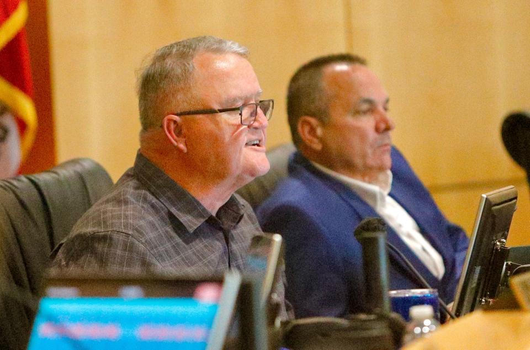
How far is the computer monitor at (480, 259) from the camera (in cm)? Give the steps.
Edge pixels: (504, 187), (471, 311)
Physical size across the view ≈ 21.6 cm
Apparent size = √((504 - 471)² + (311 - 187)²) = 128 px
Focal length ≈ 2650 px
Depth = focal length · physical size / apparent size = 2650 · 21.6 / 128 = 447.2 cm
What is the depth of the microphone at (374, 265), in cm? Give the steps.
Edge pixels: (369, 218), (375, 314)
Physical size across the view ≈ 14.8 cm
Apparent size = √((375 - 369)² + (314 - 218)²) = 96 px
Depth = focal length · physical size / apparent size = 2650 · 14.8 / 96 = 408.5 cm
